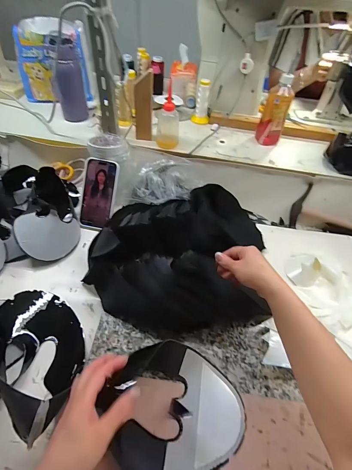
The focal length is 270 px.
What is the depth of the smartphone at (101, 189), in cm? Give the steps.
Edges: (103, 159), (93, 228)
Actual span across the view ≈ 17.1 cm
Span in the image = sqrt((103 - 93)^2 + (228 - 159)^2) = 70 px
Distance = focal length * actual span / span in the image = 270 * 17.1 / 70 = 66.0 cm
